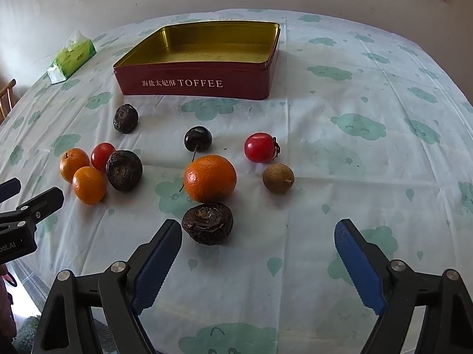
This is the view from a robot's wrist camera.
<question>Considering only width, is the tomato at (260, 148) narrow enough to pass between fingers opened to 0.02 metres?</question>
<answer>no</answer>
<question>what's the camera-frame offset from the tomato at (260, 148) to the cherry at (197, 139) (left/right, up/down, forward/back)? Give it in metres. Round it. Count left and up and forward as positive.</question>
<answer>[0.06, 0.01, 0.01]</answer>
